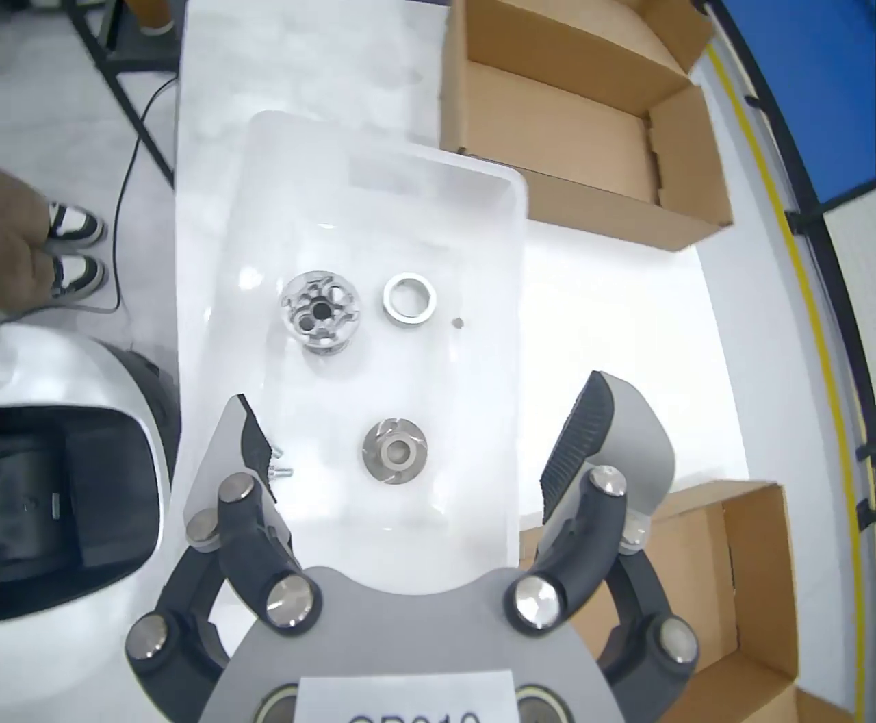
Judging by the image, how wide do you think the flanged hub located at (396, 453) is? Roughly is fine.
54 millimetres
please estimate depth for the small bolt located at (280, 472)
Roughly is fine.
255 millimetres
